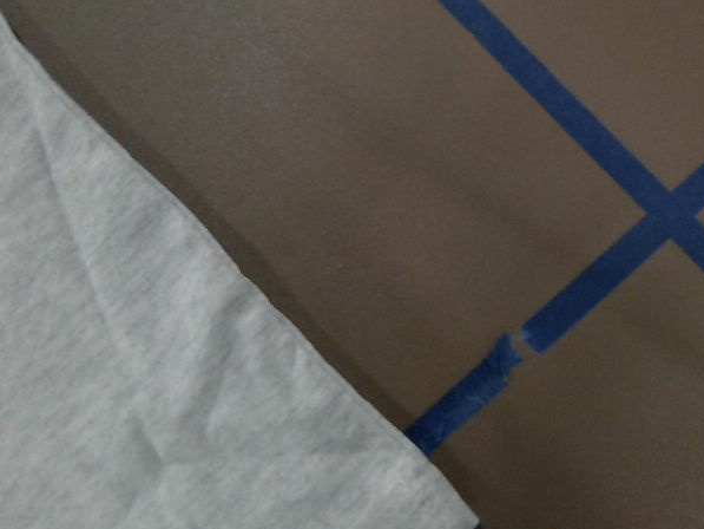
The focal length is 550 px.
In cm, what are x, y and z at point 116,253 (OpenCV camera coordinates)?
(-7.6, -0.4, 17.6)

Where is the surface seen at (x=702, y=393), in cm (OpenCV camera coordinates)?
(10.3, 3.8, 15.9)

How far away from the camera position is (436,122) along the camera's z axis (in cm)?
17.6

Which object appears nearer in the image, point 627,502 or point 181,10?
point 627,502

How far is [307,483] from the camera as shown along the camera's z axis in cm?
16.3

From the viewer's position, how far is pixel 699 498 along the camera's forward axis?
0.156 meters

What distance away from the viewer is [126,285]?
0.175 meters

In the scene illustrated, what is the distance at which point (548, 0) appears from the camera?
0.178 m

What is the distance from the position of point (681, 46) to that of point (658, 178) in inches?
1.77

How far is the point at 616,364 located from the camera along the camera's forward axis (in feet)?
0.532

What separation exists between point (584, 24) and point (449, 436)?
139 millimetres

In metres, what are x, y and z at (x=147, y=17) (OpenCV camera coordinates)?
(-0.070, -0.085, 0.188)

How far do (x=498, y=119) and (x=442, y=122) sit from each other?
0.018 metres

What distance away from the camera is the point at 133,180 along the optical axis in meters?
0.177

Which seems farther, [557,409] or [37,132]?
[37,132]

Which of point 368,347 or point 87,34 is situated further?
point 87,34

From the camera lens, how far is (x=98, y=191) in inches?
7.02

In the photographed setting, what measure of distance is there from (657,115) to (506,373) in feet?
0.311

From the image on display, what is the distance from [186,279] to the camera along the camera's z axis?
172mm

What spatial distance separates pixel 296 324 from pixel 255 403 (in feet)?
0.088

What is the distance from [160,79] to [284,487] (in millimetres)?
138
